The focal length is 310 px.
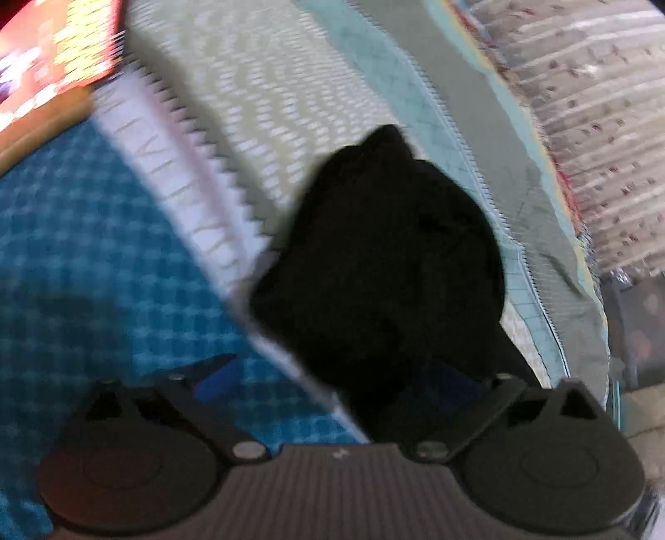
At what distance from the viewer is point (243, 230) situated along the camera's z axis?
0.14 meters

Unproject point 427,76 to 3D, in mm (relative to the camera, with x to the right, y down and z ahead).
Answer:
(116, -286, 341)

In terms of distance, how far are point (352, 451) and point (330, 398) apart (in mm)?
100

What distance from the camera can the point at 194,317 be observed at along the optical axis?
0.12m

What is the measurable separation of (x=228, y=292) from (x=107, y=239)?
0.196 feet

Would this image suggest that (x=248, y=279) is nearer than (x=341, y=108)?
Yes

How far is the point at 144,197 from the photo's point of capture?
11.2 cm

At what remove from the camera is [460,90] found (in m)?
0.38

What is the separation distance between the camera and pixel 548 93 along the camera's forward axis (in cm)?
76.0

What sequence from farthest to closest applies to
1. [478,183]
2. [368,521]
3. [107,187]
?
[478,183]
[107,187]
[368,521]

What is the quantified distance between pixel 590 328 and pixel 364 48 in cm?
73.6

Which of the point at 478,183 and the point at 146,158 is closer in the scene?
the point at 146,158

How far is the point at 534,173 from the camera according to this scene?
1.604 feet

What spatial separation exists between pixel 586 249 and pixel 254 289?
36.39 inches

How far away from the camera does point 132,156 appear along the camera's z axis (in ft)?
0.36

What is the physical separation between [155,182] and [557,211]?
69.2cm

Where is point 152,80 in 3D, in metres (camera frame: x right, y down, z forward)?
(-0.100, -0.109, 0.114)

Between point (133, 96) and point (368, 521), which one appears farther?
point (133, 96)

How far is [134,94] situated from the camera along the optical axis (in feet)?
0.36

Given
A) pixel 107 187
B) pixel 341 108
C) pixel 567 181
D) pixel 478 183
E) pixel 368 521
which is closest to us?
pixel 368 521

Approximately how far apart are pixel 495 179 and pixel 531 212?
0.12 meters

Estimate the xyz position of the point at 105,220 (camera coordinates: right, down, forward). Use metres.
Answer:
(-0.097, -0.027, 0.098)

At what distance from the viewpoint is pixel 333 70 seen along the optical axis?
10.45 inches
